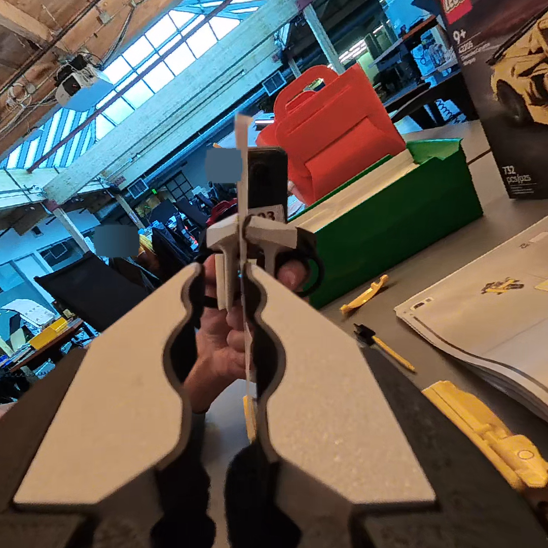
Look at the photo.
depth to the spot at column 201, row 421	47.8 cm.
the spot at column 199, row 223 range from camera	355.2 cm.
greater camera distance (the spot at column 0, row 47, the spot at column 524, row 305)	The spot at column 0, row 47.
measured depth of the spot at column 527, row 88	45.2 cm.
the spot at column 141, row 0 camera depth	479.0 cm.
